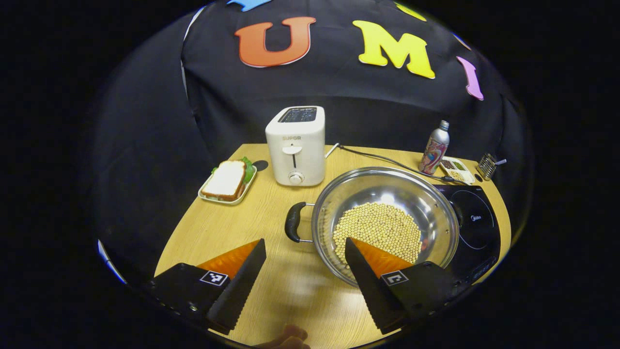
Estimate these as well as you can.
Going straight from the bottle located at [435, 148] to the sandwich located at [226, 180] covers 0.545 m.
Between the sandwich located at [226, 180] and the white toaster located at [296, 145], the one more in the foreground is the white toaster.
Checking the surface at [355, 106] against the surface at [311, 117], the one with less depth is the surface at [311, 117].
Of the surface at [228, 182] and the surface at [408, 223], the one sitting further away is the surface at [228, 182].
